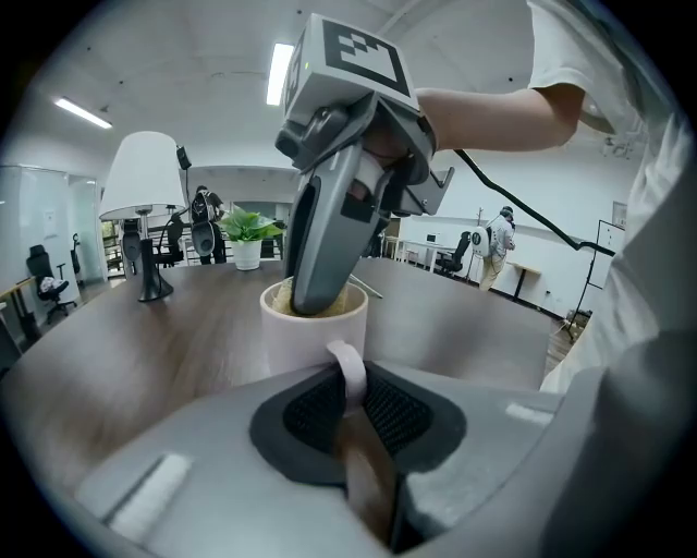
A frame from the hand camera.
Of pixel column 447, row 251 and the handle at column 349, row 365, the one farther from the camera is pixel column 447, row 251.
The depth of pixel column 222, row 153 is 2.15 metres.
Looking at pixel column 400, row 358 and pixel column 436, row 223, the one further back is pixel column 436, row 223.
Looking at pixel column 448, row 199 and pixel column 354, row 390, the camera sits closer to pixel column 354, row 390.
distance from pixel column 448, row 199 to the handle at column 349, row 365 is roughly 4.62 metres
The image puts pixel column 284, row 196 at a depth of 3.90 metres.
